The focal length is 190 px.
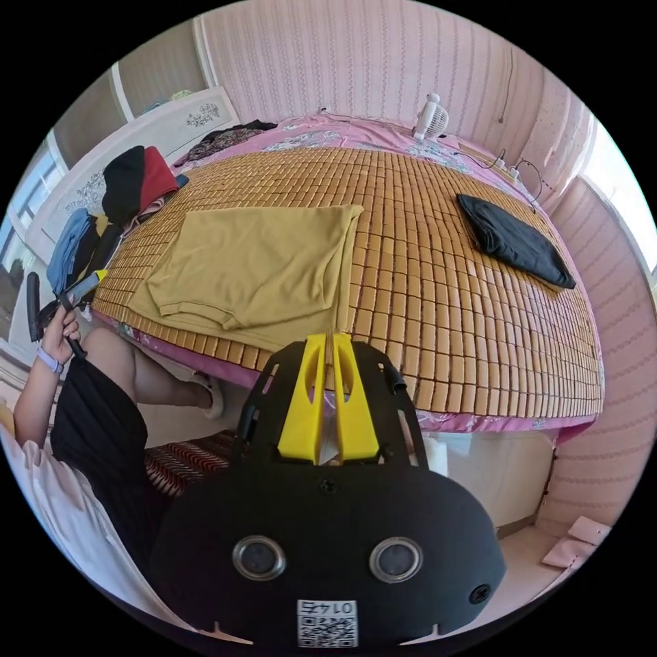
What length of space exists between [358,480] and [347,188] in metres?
0.511

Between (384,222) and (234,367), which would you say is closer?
(234,367)

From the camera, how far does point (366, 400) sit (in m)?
0.075

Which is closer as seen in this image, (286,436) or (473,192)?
(286,436)

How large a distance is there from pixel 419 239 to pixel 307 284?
0.724 feet

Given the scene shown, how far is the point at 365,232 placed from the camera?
30.4 centimetres

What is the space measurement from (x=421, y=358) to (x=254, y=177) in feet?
2.083

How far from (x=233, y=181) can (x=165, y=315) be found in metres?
0.472

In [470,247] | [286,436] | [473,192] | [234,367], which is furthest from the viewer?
[473,192]

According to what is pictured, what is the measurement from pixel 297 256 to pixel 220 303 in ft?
0.460

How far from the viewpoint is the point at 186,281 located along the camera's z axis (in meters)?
0.289

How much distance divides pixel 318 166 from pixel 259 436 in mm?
635

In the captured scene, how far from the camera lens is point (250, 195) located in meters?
0.388

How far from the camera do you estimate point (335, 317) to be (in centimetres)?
24.7

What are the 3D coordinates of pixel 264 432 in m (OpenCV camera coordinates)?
(-0.024, 0.036, 0.063)

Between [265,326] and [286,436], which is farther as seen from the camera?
[265,326]

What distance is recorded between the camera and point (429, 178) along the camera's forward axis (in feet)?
1.322

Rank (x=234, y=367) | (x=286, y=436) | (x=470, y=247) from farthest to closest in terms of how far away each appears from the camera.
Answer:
(x=470, y=247) > (x=234, y=367) > (x=286, y=436)

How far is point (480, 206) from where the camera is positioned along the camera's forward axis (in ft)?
1.058

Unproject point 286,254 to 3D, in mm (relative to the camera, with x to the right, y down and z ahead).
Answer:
(-69, -130, 290)

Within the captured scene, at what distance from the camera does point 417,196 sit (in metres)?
0.358

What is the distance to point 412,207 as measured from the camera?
1.115 ft

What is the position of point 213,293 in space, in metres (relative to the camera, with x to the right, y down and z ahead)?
(-0.185, -0.065, 0.272)
